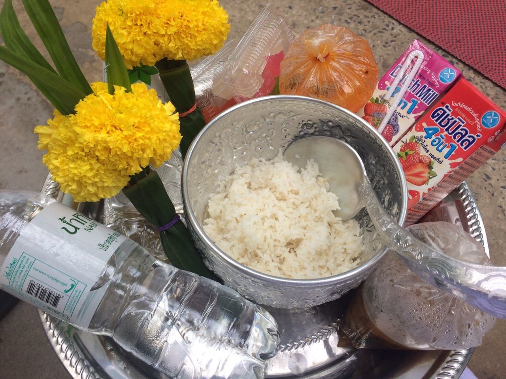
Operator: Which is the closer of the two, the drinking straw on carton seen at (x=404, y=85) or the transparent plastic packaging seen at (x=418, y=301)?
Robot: The transparent plastic packaging
